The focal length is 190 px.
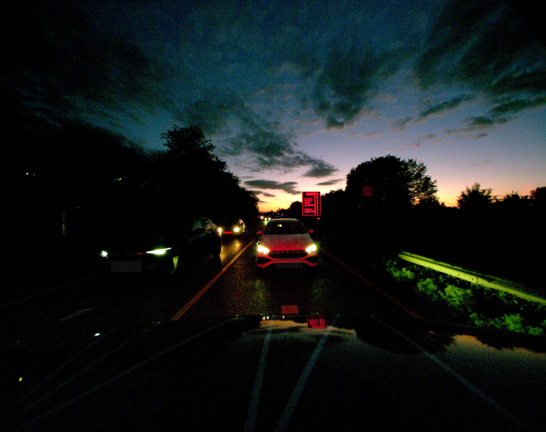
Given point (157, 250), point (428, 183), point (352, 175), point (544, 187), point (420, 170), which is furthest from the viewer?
point (544, 187)

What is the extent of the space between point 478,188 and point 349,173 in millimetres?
19346

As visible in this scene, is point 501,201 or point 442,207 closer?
point 501,201

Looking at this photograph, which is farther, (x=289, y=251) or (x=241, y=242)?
(x=241, y=242)

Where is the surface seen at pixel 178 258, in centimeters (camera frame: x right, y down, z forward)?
(-234, 99, 467)

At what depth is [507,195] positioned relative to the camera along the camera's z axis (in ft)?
162

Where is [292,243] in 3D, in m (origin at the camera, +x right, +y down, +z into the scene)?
(0.53, 0.74, 5.53)

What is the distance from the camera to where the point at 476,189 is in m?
29.0

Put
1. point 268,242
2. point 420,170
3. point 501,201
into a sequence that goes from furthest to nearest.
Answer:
point 501,201 > point 420,170 > point 268,242

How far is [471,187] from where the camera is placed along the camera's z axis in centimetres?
2867

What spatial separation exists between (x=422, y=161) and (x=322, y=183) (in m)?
16.5

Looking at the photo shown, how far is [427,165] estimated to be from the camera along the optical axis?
1156 inches

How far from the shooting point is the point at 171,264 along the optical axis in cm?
441

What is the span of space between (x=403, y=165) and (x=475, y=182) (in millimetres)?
10333

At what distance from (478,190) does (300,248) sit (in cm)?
3971

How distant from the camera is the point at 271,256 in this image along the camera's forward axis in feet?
16.4

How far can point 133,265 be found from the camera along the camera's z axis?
4.09 meters

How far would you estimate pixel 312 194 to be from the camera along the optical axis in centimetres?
2620

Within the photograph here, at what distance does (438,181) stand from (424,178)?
183 centimetres

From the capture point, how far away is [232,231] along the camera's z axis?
1431 centimetres

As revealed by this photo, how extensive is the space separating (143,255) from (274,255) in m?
3.01

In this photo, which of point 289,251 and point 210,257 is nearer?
point 289,251

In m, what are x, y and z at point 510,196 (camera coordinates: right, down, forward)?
(59.00, -5.31, 47.76)
